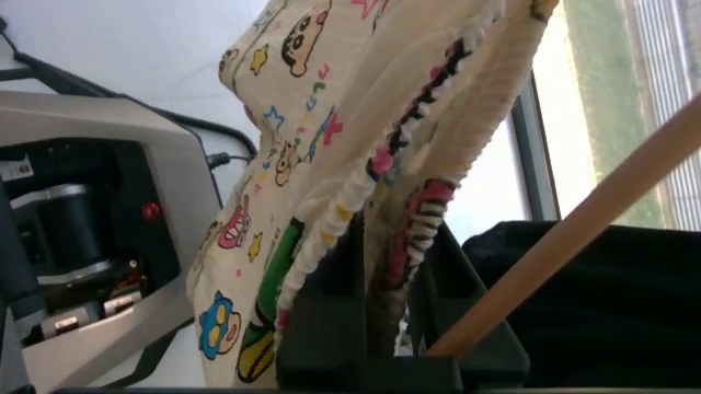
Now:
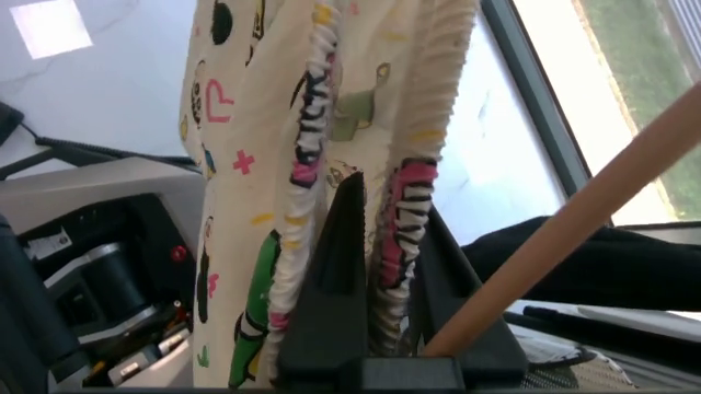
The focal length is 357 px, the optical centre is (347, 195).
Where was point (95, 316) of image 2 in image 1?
[42, 259]
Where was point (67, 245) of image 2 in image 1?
[27, 175]
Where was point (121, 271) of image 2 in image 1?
[81, 217]
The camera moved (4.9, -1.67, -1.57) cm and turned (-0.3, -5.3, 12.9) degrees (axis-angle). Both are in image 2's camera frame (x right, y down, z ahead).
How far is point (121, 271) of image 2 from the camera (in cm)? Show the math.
Match in image 1: (81, 217)
Lens distortion: small
With the camera's turn undone = (81, 217) rotated by (0.3, 5.3, -12.9) degrees = (140, 266)
Parallax in x = 140 - 121 = 19 px
Pixels from centre = 140 - 347 = -207 px
Depth = (focal length * move right - pixels from centre * move ahead) / parallax = (357 * 4.9 - (-207) * (-1.57)) / 19 = (1749.3 - 324.99) / 19 = 1424.31 / 19 = 75.0 cm
